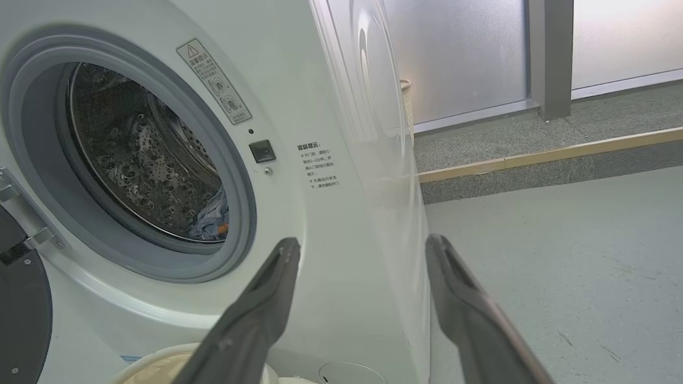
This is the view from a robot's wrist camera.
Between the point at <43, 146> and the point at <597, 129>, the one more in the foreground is the point at <43, 146>.
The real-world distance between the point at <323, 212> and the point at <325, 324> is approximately 190 mm.
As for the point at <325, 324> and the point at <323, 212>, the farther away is the point at <325, 324>.
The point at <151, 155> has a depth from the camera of 581 mm.
